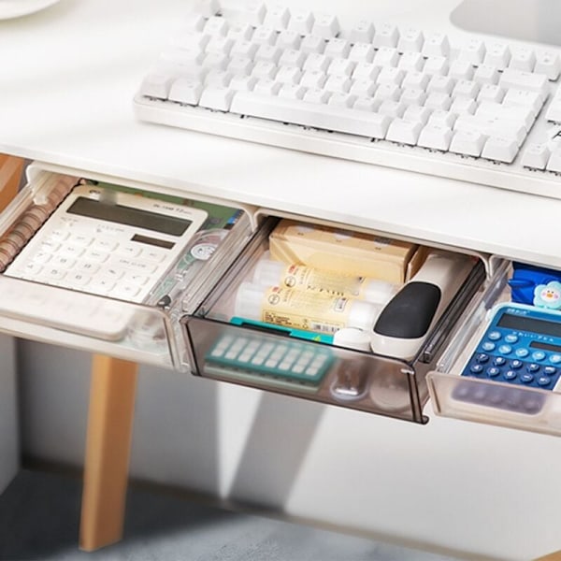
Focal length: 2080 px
From the lens, the keyboard key located at (x=312, y=114) is about 1.51 m away.
Comparing how far the wooden desk leg located at (x=107, y=452) and the calculator display screen located at (x=129, y=216) are from the camera, the farther is the wooden desk leg.
Looking through the camera, the bottle label located at (x=305, y=310) is about 1.47 m away.
The distance between the camera and the under-desk drawer organizer located at (x=314, y=353) comes out to 1.40 m.
